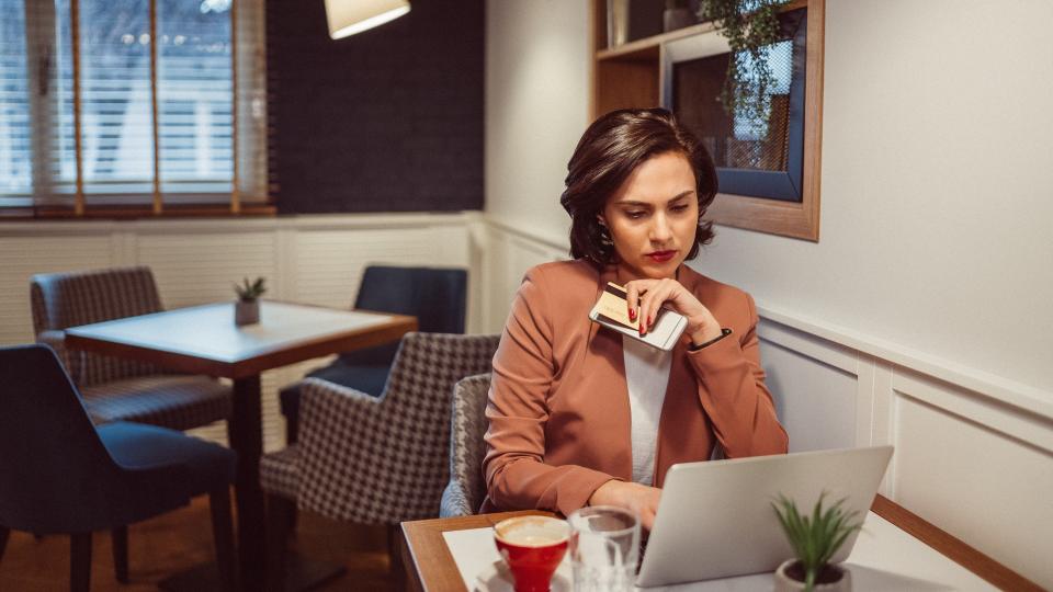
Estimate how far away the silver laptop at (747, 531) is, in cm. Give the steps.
Edge pixels: (638, 584), (891, 448)
True size ≈ 36.0 cm
Size in pixels = sqrt((891 - 638)^2 + (584 - 448)^2) = 287 px
Focal length ≈ 1010 px
Distance from the camera = focal length * true size / size in pixels = 1010 * 36.0 / 287 = 126.7 cm
